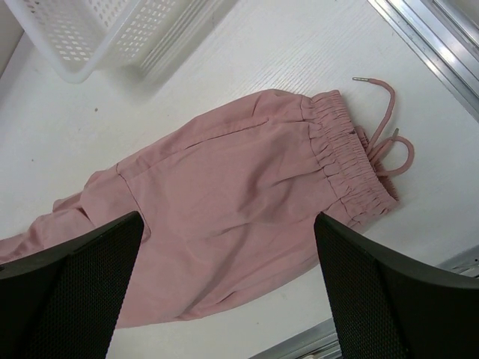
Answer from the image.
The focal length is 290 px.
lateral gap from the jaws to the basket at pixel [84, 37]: left 228 mm
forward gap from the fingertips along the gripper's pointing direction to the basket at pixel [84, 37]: 360 mm
